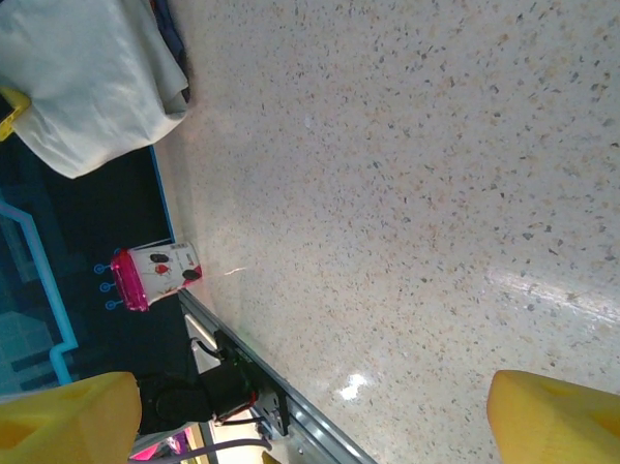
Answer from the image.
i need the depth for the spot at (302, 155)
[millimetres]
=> 306
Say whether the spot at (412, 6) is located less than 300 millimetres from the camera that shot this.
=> yes
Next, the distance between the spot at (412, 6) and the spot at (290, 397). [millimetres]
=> 404
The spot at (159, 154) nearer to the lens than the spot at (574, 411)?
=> no
